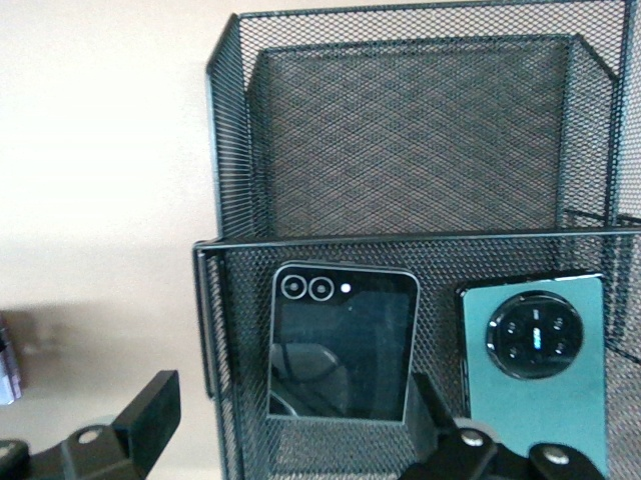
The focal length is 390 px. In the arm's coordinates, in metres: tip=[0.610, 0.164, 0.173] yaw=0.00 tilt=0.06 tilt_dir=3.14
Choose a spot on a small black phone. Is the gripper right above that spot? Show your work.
Small black phone: pixel (346, 346)
Spot straight below the gripper: (305, 349)
Error right in the picture ≈ 0.021 m
Error up in the picture ≈ 0.002 m
Picture right, in the arm's axes = (cos(yaw), sin(yaw)) = (cos(0.00), sin(0.00)) = (1.000, 0.000)
Picture up, in the arm's axes = (-sin(yaw), cos(yaw)) = (0.000, 1.000)
Move = error right · picture right + error up · picture up = 0.021 · (1.000, 0.000) + 0.002 · (0.000, 1.000) = (0.021, 0.002) m
Goal = tip + move = (0.610, 0.164) + (0.021, 0.002) = (0.631, 0.166) m
Length of the move = √(0.021² + 0.002²) = 0.021 m
Lined up (within 0.02 m)? 0.021 ≥ 0.02, so no
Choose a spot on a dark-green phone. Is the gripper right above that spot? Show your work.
Dark-green phone: pixel (536, 369)
Spot straight below the gripper: (305, 349)
Error right in the picture ≈ 0.117 m
Error up in the picture ≈ -0.010 m
Picture right, in the arm's axes = (cos(yaw), sin(yaw)) = (cos(0.00), sin(0.00)) = (1.000, 0.000)
Picture up, in the arm's axes = (-sin(yaw), cos(yaw)) = (0.000, 1.000)
Move = error right · picture right + error up · picture up = 0.117 · (1.000, 0.000) + (-0.010) · (0.000, 1.000) = (0.117, -0.010) m
Goal = tip + move = (0.610, 0.164) + (0.117, -0.010) = (0.727, 0.154) m
Length of the move = √(0.117² + (-0.010)²) = 0.117 m
Lined up (within 0.02 m)? 0.117 ≥ 0.02, so no
